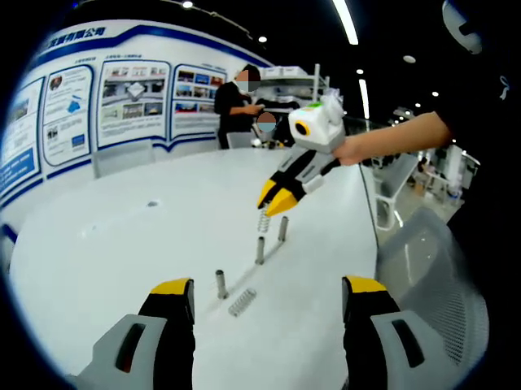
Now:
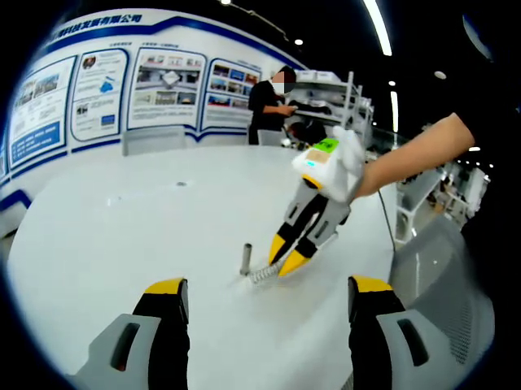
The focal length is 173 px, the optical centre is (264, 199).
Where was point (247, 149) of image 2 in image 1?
[217, 155]
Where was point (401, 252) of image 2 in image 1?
[386, 247]
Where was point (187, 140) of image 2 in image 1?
[157, 153]
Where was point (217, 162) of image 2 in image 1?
[187, 173]
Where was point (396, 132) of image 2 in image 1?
[367, 118]
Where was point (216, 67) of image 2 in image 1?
[180, 73]
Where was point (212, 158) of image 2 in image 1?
[182, 170]
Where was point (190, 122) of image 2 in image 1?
[159, 132]
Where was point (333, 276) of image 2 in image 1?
[316, 285]
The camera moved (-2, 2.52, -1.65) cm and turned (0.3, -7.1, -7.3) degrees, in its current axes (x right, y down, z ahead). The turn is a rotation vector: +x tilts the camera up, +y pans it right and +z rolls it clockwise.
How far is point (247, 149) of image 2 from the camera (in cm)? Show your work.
Match in image 1: (217, 155)
Lens distortion: small
Without the rotation = (217, 155) rotated by (-0.3, 7.1, 7.3) degrees = (245, 153)
Parallax in y = 153 - 149 = 4 px, too small to triangulate
Depth ≈ 120.1 cm
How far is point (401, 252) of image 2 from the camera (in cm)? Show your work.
Match in image 1: (386, 247)
Lens distortion: too large to triangulate
Depth ≈ 30.7 cm
